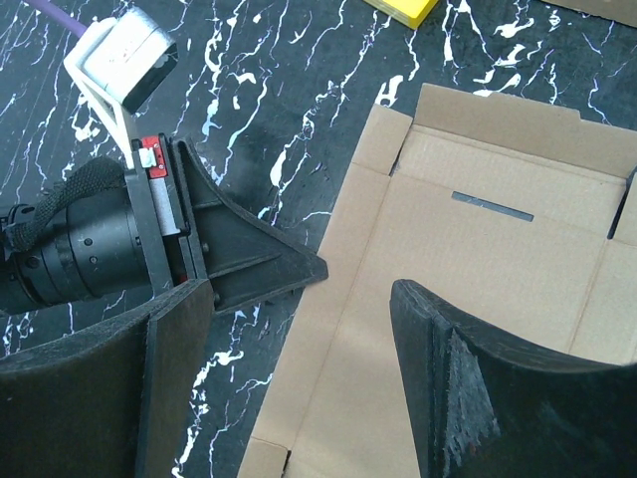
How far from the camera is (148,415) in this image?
9.5 cm

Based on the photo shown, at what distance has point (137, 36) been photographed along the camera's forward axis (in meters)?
0.187

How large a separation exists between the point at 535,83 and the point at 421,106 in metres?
0.071

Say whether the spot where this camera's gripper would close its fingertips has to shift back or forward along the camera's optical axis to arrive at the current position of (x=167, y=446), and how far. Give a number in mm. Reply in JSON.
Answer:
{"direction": "back", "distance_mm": 41}

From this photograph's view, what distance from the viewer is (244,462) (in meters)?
0.263

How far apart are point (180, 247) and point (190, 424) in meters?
0.152

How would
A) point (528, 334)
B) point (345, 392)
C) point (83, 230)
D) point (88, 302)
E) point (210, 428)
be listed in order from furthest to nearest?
point (88, 302)
point (210, 428)
point (345, 392)
point (528, 334)
point (83, 230)

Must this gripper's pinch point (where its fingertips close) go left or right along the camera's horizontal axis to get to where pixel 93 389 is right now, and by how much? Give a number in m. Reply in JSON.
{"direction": "left", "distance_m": 0.033}

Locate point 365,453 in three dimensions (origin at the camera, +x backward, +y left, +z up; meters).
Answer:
(-0.247, -0.030, -0.134)

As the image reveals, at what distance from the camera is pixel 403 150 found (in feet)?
0.842

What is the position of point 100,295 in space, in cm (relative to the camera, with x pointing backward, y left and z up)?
(-21.0, 11.8, -2.8)

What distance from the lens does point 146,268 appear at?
0.674 feet

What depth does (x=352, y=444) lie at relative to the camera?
0.819 ft

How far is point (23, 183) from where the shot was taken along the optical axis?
341mm

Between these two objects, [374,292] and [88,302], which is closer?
[374,292]

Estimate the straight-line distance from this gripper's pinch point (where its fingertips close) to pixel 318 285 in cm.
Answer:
11.4

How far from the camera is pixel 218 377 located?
0.913ft

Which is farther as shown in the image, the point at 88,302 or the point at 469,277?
the point at 88,302

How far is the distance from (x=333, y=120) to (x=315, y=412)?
199 mm

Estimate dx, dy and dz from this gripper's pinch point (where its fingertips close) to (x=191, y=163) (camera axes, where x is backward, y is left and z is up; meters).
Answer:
(-0.059, 0.060, 0.059)

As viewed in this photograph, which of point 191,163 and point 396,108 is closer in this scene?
point 191,163

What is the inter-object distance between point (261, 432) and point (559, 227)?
23.0 cm

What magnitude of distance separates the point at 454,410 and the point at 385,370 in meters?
0.170

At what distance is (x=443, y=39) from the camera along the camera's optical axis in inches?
10.29

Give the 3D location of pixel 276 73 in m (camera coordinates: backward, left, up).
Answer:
(-0.290, 0.032, 0.126)

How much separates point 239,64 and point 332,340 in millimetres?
217

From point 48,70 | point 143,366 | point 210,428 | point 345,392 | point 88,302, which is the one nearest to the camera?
point 143,366
